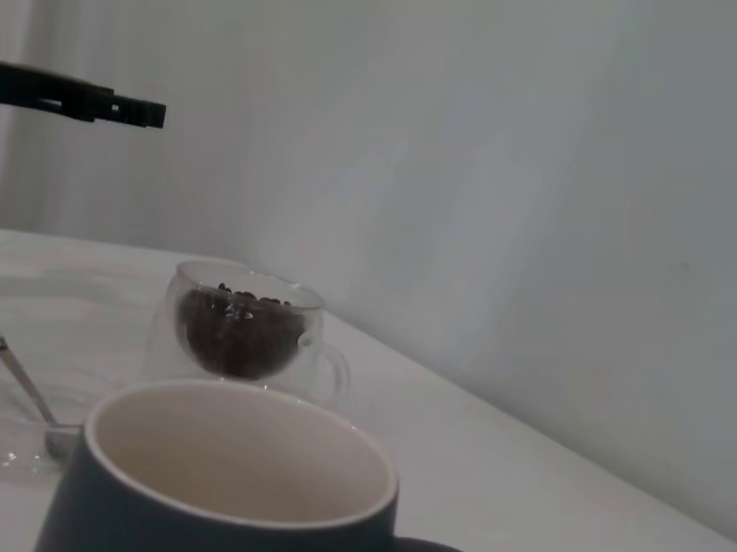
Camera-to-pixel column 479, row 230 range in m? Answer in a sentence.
It's about 0.598 m away.

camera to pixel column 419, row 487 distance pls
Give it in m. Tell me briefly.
0.395 m.

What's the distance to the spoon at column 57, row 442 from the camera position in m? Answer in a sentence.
The depth is 0.339 m.

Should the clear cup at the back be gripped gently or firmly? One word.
Gently

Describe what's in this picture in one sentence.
A dark mug with a pale interior sits in front of a clear glass cup of dark beans on a white table, with a metal utensil in a clear dish at the left and a dark bar sticking in from the upper left.

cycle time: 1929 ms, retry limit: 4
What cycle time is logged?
The logged cycle time is 1929 ms.

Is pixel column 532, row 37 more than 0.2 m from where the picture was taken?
yes

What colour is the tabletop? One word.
White

